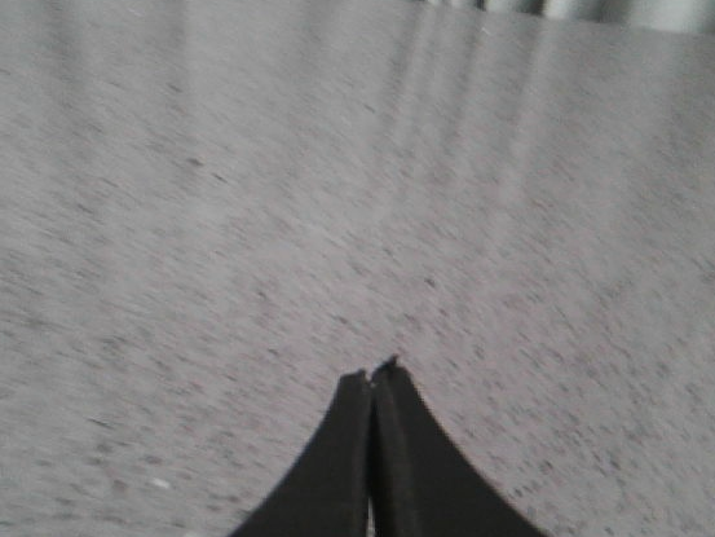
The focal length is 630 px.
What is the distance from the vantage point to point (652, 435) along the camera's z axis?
0.210m

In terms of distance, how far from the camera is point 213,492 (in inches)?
7.34

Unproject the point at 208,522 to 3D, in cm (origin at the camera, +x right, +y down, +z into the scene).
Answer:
(-4.1, 7.0, 17.9)

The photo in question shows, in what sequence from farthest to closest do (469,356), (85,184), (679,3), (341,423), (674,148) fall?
(679,3) > (674,148) > (85,184) > (469,356) > (341,423)

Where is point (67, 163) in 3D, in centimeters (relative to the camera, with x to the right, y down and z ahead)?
(-14.6, -5.3, 32.4)

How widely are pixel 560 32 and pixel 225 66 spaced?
0.297 metres

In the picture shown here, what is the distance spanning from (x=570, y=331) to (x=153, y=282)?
0.166 meters

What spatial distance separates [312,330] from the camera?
24.0cm

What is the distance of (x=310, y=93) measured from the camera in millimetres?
413

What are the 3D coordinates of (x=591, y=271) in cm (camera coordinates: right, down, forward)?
(10.3, 0.1, 27.8)

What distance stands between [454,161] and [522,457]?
19.2 centimetres

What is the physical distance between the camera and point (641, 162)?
36.2cm

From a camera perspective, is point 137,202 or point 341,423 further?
point 137,202

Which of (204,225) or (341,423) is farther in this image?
(204,225)

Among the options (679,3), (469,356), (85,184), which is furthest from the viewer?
(679,3)

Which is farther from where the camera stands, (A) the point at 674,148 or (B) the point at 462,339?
(A) the point at 674,148

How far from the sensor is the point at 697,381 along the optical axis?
0.230 meters

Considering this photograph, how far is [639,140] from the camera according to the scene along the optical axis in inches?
15.18

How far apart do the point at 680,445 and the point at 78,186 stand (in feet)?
0.906

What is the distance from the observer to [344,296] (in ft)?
0.837

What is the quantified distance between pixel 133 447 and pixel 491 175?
0.744 ft

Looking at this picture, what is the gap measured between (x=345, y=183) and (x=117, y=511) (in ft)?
0.629

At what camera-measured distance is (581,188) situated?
335 mm
